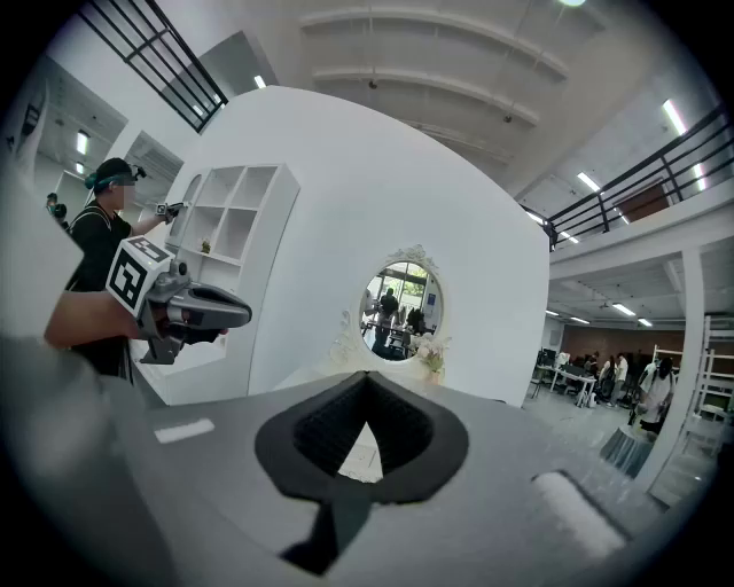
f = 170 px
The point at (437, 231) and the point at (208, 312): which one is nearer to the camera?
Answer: point at (208, 312)
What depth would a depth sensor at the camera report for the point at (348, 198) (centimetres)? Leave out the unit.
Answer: 100.6
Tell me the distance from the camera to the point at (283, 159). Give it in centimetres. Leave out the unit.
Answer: 106.9
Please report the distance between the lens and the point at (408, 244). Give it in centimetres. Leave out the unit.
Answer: 95.2
